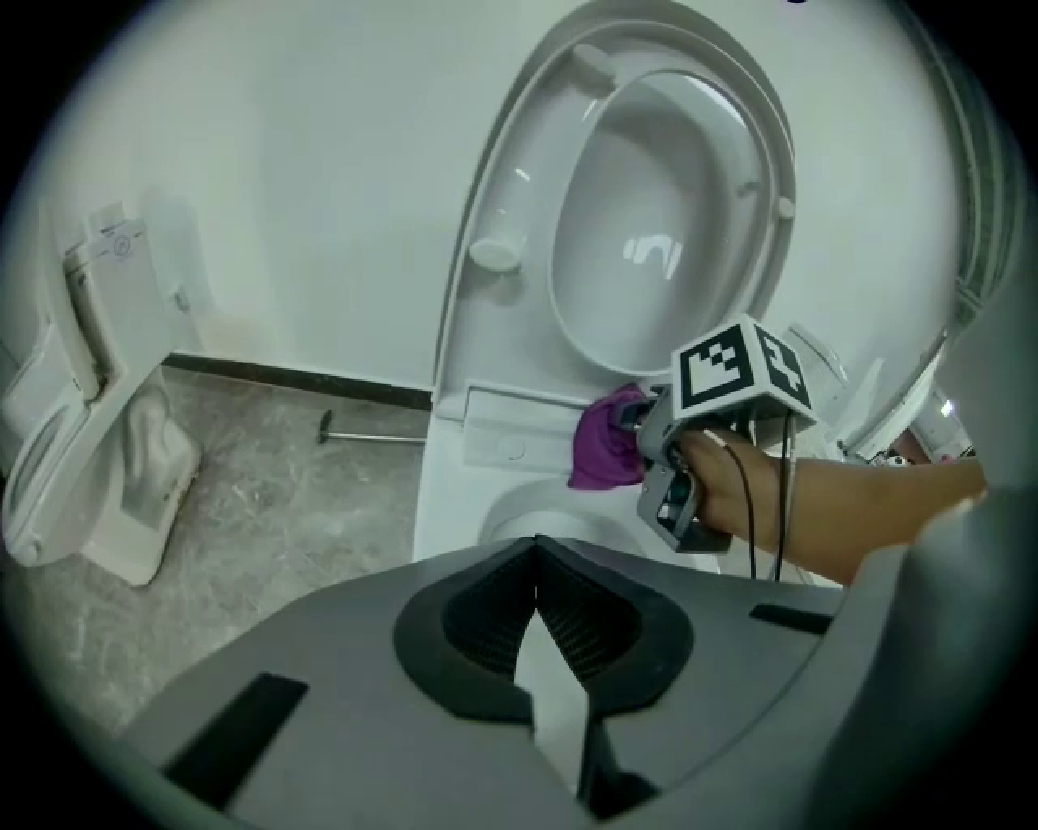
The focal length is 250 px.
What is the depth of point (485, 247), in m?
0.180
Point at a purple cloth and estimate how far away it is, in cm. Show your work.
Pixel: (607, 459)
Endpoints: (605, 489), (607, 396)
Apparent span = √((607 − 605)² + (489 − 396)²) = 93 px
Real span ≈ 11.6 cm
Depth = focal length × real span ÷ apparent span = 250 × 11.6 ÷ 93 = 31.2 cm
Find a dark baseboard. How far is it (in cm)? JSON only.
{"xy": [362, 389], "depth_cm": 76.2}
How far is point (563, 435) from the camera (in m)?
0.296
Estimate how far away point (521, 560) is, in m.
0.093
